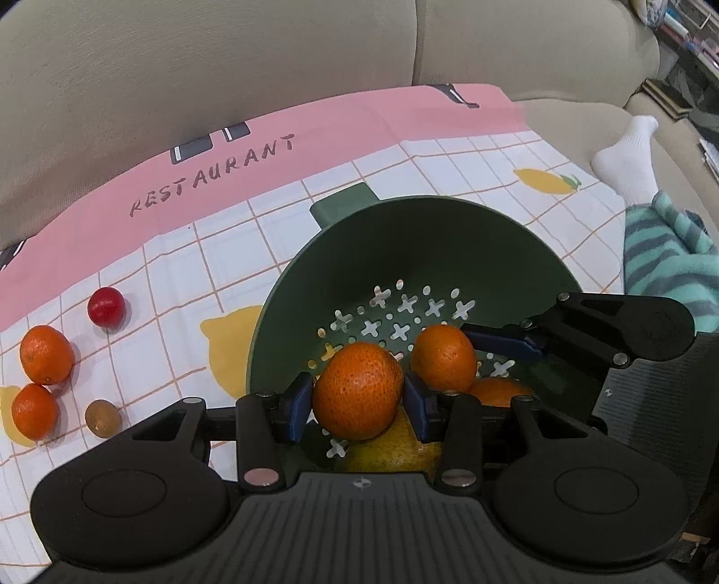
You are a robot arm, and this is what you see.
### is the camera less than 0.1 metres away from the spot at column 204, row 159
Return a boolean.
false

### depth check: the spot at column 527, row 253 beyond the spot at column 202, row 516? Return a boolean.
true

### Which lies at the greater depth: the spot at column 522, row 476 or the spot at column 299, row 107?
It's the spot at column 299, row 107.

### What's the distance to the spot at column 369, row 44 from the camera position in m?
Estimated at 0.302 metres.

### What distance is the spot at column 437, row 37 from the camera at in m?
Around 0.324 metres.

